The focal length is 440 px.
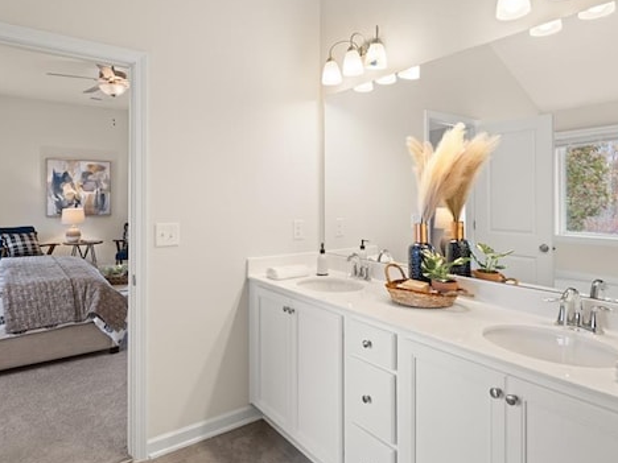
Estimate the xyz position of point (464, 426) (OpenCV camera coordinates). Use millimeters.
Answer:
(479, 603, 1334)

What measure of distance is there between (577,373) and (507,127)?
3.52 feet

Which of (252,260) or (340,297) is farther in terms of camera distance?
(252,260)

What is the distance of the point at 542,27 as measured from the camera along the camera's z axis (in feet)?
5.53

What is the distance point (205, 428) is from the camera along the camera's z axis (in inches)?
96.6

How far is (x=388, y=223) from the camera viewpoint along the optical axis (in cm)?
243

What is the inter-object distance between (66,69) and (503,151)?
497 centimetres

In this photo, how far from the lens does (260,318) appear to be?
2.49m

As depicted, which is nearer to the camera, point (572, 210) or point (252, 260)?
point (572, 210)

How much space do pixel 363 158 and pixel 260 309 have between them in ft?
3.46

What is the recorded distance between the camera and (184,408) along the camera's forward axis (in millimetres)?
2391

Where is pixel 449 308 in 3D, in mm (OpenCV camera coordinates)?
(587, 320, 1819)

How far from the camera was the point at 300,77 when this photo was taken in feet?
9.13

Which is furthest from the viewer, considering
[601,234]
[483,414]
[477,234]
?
[477,234]

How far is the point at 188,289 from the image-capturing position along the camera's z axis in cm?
239

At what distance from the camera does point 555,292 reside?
1.64 metres

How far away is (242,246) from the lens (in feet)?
8.43

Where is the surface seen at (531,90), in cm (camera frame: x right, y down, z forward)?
(88, -56, 174)

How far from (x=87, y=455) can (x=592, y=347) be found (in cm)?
237

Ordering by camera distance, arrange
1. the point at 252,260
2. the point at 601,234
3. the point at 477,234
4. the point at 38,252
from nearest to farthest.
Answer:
1. the point at 601,234
2. the point at 477,234
3. the point at 252,260
4. the point at 38,252

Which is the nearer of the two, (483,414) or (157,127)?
(483,414)

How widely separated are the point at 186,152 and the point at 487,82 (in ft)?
4.91

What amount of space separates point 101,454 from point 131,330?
68 cm
